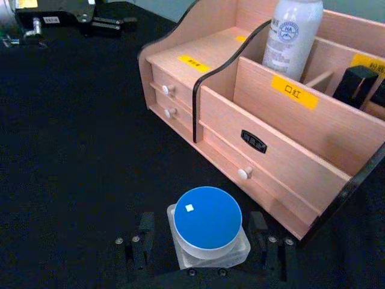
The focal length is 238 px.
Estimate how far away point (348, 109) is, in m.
0.195
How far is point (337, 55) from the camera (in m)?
0.237
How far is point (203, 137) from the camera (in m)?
0.306
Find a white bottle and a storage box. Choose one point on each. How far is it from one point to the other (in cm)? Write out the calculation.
White bottle: pixel (291, 36), depth ≈ 22.0 cm
Storage box: pixel (289, 151), depth ≈ 19.3 cm
Offset across the image ≈ 10.8 cm
Depth offset = 22.0 − 19.3 = 2.7 cm
Straight-line distance = √(offset across the image² + depth offset²) = √(10.8² + 2.7²) = 11.1 cm
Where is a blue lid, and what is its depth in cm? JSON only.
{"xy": [207, 220], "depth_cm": 18.7}
